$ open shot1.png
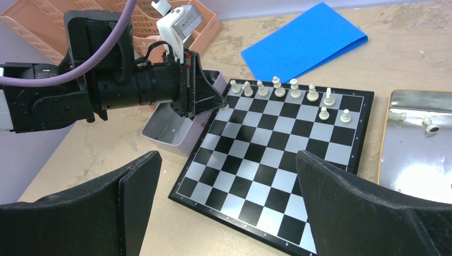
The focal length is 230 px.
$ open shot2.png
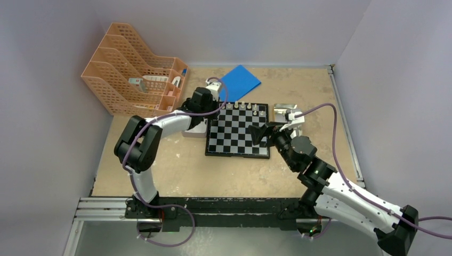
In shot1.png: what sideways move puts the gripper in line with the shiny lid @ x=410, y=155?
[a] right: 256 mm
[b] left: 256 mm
[a]
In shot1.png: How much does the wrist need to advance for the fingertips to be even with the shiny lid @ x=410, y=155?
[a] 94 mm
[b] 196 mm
[a]
